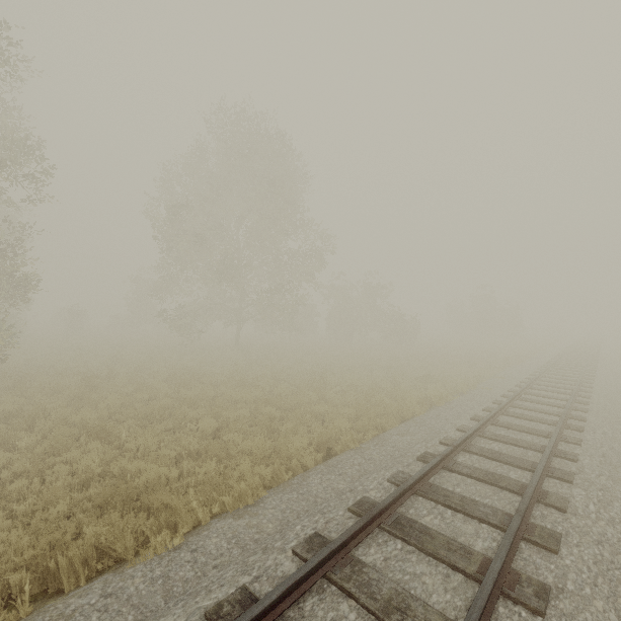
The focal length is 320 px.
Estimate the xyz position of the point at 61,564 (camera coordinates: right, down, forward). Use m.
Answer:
(-3.23, 3.29, 4.16)

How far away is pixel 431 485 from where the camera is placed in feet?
18.9

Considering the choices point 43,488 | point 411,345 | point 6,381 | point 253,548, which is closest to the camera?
point 253,548

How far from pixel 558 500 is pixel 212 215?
861 inches

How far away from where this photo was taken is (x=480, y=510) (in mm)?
5113

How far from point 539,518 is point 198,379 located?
43.6ft

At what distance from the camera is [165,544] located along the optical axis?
466 centimetres

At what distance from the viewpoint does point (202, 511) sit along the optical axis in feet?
17.0

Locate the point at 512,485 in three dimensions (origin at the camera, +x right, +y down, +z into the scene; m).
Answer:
(3.63, 3.17, 5.87)

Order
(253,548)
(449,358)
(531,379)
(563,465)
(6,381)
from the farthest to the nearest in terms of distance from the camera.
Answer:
(449,358)
(531,379)
(6,381)
(563,465)
(253,548)

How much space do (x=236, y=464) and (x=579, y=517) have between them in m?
6.33

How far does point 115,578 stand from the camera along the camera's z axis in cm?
389

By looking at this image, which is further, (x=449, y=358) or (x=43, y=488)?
(x=449, y=358)

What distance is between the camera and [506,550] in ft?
13.2

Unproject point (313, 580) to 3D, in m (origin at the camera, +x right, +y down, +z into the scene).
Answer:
(0.03, 3.05, 3.65)

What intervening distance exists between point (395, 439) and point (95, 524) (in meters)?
6.47

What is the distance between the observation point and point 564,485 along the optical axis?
19.9 feet

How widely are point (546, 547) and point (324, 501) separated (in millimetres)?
3136

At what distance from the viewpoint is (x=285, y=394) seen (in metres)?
12.8

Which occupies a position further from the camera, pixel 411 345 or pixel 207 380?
pixel 411 345

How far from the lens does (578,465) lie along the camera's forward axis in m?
6.88

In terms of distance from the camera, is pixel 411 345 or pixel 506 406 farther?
pixel 411 345
